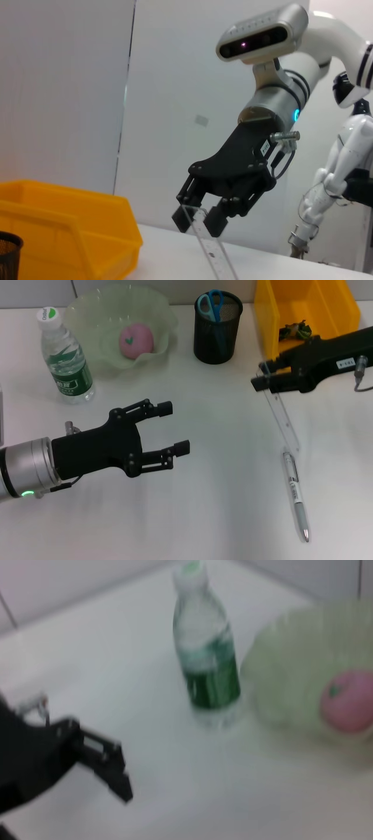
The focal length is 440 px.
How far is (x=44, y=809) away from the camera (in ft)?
1.51

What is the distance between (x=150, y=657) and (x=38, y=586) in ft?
0.98

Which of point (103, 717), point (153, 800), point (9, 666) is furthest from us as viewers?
point (9, 666)

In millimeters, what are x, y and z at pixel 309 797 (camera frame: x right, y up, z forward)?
(112, -89, 401)

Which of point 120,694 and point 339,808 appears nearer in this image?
point 339,808

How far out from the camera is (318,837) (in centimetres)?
37.0

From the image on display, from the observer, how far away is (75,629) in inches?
29.63

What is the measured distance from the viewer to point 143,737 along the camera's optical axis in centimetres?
51.1

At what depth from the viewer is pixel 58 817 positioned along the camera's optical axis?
0.45 meters

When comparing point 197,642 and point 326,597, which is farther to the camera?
point 326,597

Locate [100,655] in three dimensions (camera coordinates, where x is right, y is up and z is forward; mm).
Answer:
(-131, 69, 671)

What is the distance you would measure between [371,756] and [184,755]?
188mm

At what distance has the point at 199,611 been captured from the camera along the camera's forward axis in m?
0.41

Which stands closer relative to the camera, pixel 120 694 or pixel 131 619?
pixel 120 694

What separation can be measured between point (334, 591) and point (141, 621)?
0.995 feet

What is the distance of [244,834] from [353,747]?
14.2cm

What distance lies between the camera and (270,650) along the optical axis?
0.51 m

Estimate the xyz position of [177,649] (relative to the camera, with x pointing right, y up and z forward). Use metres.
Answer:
(-0.009, 0.051, 0.445)

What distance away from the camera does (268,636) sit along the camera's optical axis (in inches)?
20.24

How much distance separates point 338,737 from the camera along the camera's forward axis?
407 millimetres

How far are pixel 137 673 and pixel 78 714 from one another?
9.9 cm

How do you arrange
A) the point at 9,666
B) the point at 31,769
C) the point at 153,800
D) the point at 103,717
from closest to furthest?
the point at 31,769
the point at 153,800
the point at 103,717
the point at 9,666

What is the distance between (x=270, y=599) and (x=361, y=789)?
377 millimetres
